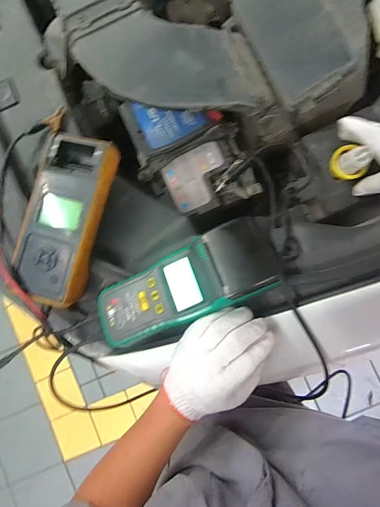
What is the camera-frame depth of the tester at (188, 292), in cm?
36.7
